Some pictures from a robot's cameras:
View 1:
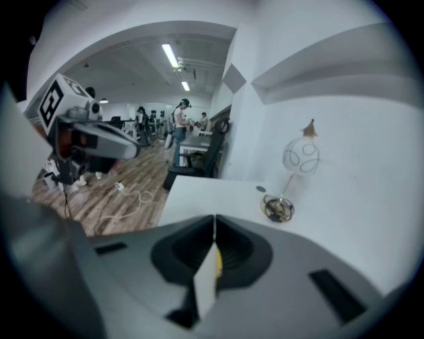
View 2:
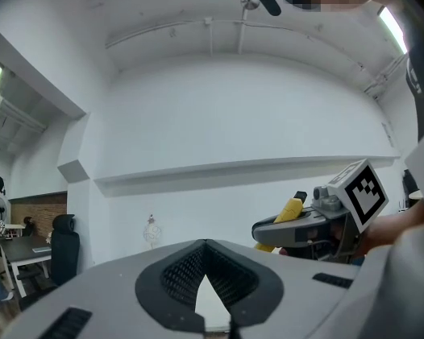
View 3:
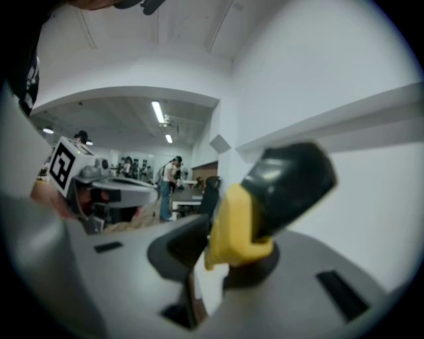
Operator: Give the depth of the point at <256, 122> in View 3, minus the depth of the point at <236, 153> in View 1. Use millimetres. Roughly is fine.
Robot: -215
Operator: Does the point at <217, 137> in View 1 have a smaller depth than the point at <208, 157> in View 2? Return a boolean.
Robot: false
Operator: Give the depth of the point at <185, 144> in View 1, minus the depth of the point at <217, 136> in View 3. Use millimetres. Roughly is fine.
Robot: 391
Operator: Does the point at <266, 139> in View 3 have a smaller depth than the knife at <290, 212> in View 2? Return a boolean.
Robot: false
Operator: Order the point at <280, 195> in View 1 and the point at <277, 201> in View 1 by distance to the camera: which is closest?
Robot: point at <277, 201> in View 1
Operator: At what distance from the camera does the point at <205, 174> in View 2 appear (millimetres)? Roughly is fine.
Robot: 946
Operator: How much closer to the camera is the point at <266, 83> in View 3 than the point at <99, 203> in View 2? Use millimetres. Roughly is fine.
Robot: 247
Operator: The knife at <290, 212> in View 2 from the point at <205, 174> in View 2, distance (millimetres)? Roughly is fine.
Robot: 800
